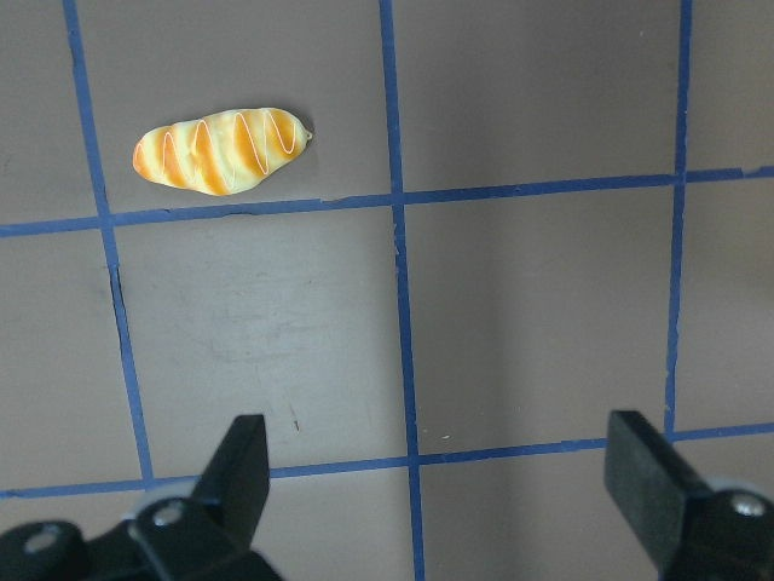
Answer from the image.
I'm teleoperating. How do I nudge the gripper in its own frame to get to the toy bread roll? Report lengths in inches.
Left 5.9 inches / up 3.3 inches / forward 11.1 inches.

